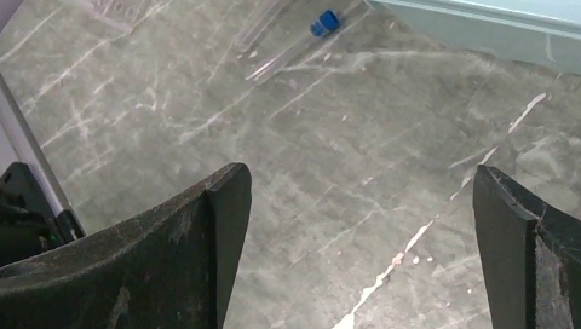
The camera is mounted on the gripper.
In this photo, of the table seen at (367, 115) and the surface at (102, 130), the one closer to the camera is the table seen at (367, 115).
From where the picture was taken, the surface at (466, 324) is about 0.29 metres away.
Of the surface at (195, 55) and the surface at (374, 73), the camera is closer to the surface at (374, 73).
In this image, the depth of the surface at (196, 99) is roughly 0.44 metres.
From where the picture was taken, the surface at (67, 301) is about 0.07 metres away.
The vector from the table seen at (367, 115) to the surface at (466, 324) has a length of 0.14 metres.
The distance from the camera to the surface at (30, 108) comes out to 0.56 metres.
